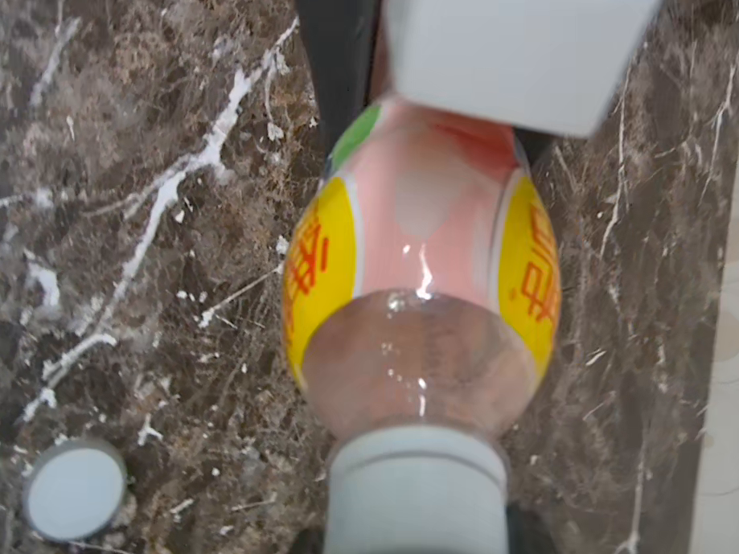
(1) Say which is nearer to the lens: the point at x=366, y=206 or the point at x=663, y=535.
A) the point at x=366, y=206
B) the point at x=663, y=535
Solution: A)
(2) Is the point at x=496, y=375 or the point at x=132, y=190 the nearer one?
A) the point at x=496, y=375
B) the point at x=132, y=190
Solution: A)
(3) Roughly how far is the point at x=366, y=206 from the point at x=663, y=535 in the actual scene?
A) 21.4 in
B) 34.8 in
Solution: A)
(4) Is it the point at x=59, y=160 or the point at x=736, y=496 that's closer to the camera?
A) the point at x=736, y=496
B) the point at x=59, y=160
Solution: B)
